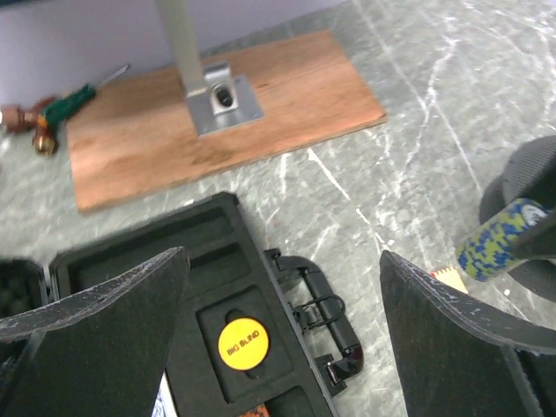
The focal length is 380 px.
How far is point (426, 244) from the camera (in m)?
0.467
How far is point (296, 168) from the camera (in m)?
0.522
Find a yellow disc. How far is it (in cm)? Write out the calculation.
Location: (242, 339)
Endpoints: (225, 362), (262, 325)
Span in the image = sqrt((262 - 225)^2 + (362 - 325)^2) = 52 px
Actual span: about 4.9 cm
Depth = focal length * actual span / span in the image = 380 * 4.9 / 52 = 35.8 cm
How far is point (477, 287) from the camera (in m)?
0.440
